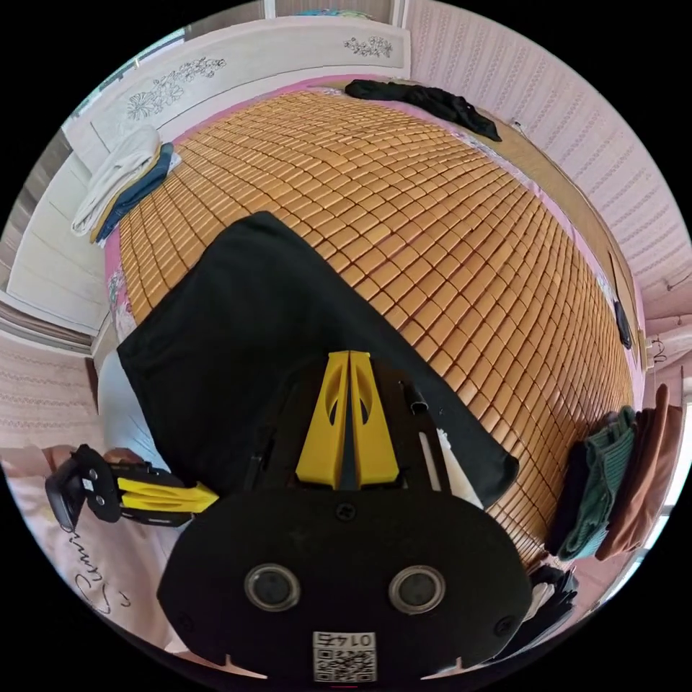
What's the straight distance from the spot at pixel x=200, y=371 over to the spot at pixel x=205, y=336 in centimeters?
Roughly 4.0 cm

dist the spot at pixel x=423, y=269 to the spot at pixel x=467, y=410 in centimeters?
Roughly 18.3 cm

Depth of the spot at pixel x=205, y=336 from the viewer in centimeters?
Roughly 20.3 cm

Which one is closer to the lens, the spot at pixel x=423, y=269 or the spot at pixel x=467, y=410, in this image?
The spot at pixel x=467, y=410

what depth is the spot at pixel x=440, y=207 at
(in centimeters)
Roughly 26.7 cm

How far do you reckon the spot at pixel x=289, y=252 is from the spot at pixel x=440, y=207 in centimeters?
Roughly 26.2 cm

